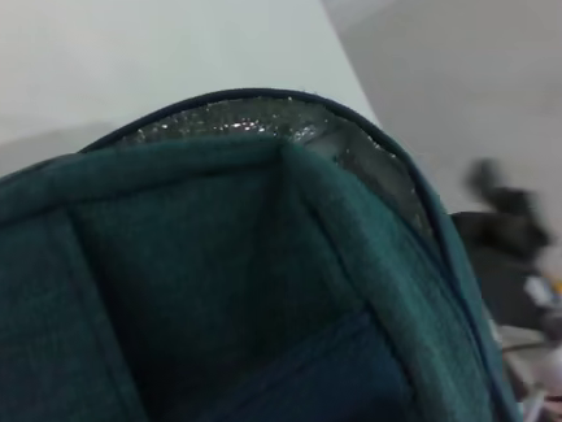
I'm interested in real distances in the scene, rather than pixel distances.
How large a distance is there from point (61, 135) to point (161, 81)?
0.12m

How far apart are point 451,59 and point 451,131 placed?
15.0cm

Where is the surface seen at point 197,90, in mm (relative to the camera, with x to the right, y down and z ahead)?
(-58, -84, 546)

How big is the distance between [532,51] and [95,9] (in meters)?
1.24

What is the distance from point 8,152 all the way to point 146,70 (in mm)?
150

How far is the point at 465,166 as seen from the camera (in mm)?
1673

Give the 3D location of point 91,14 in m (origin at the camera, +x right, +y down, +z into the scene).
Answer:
(-0.115, -0.119, 0.470)

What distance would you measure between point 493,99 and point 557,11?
0.655ft

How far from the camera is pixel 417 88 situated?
5.414 feet

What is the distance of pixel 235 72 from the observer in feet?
1.99

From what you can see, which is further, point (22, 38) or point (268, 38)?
point (268, 38)

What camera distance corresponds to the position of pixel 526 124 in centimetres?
159.9

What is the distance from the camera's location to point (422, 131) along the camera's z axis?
1.68 meters

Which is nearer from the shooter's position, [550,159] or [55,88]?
[55,88]

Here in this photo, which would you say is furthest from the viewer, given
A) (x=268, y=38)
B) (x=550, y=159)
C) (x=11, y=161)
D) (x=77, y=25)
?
(x=550, y=159)

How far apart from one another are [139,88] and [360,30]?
1.23 m

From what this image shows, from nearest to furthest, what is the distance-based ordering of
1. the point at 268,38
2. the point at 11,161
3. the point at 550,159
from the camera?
the point at 11,161, the point at 268,38, the point at 550,159

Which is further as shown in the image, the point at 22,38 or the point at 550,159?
the point at 550,159

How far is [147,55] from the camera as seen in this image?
507 mm

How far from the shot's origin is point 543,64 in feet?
5.07

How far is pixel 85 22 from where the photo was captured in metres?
0.46

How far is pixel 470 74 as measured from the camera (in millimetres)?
1602

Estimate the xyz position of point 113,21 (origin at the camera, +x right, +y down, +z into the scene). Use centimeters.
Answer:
(-10.5, -11.9, 48.8)
